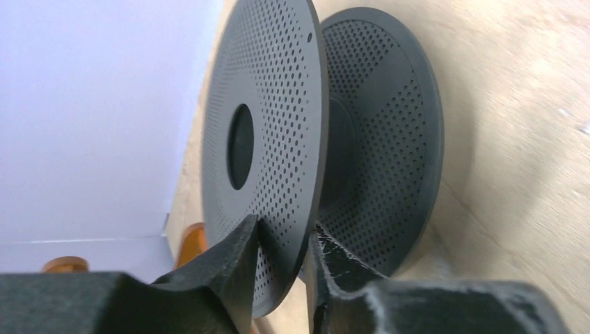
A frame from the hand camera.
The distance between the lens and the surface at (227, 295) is 2.7 inches.
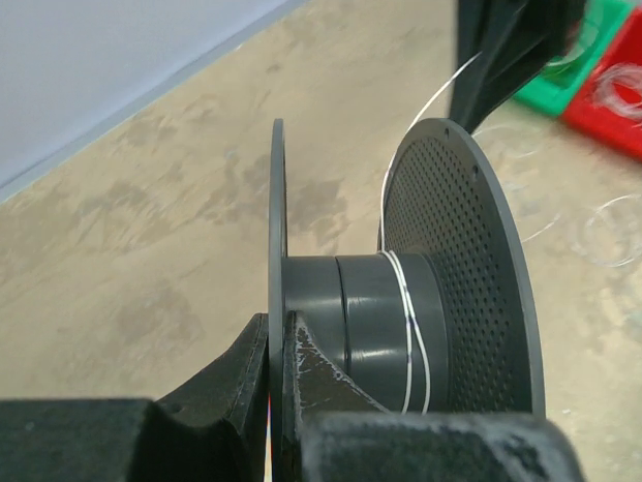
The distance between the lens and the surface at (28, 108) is 20.2 inches.
